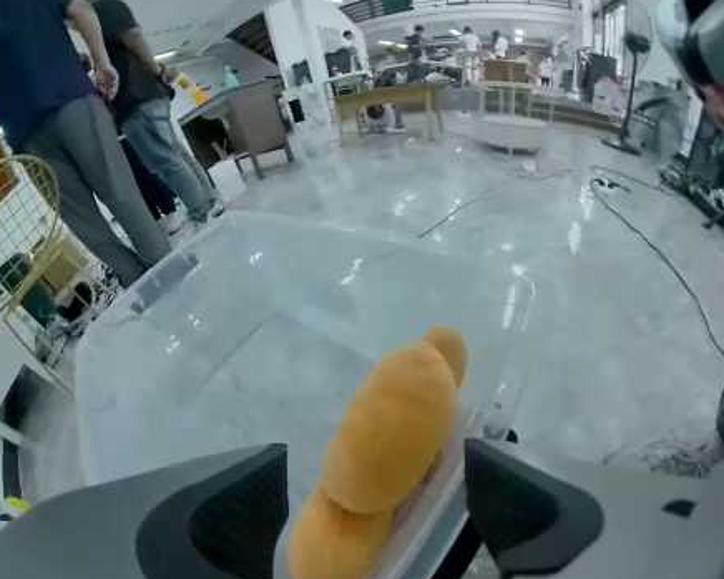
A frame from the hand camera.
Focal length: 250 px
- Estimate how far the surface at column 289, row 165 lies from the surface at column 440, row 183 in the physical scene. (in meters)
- 1.474 m
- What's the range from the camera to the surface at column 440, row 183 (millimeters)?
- 1135 mm
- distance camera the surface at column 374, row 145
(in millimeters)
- 1986 mm
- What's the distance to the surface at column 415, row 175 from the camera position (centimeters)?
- 127.8 cm
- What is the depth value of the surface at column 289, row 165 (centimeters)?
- 207.1 cm
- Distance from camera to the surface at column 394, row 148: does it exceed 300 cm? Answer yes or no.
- no
